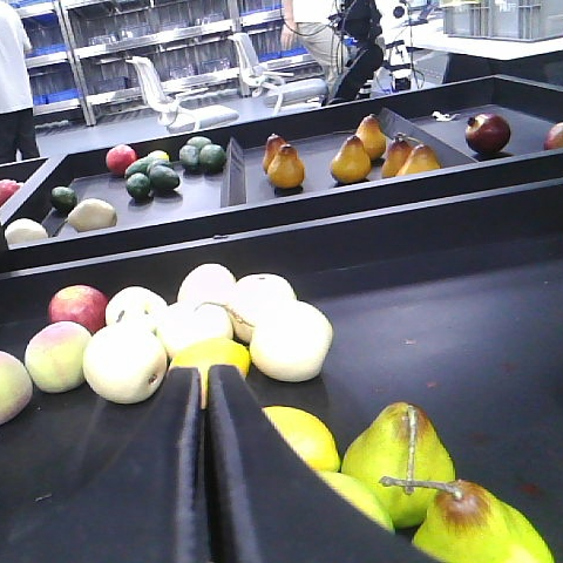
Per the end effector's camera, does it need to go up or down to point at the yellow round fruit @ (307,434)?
Shift down, then it points at the yellow round fruit @ (307,434).
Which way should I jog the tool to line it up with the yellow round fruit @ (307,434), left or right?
For the yellow round fruit @ (307,434), it's right.
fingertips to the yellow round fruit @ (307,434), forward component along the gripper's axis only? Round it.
The yellow round fruit @ (307,434) is 26 centimetres ahead.
